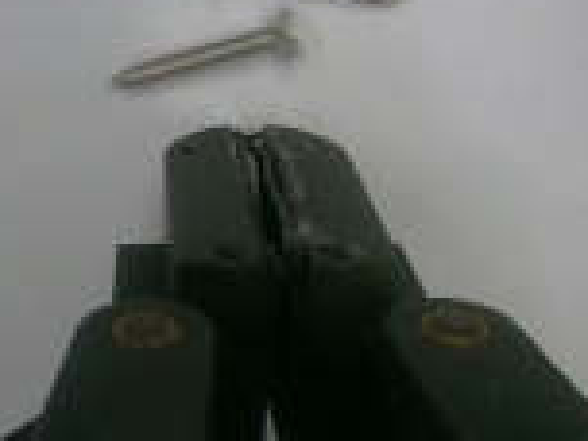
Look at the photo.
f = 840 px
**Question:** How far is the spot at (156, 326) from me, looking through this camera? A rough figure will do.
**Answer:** 7 cm

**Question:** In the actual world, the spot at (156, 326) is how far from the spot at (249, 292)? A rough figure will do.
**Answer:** 1 cm

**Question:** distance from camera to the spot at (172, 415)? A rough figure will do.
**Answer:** 6 cm

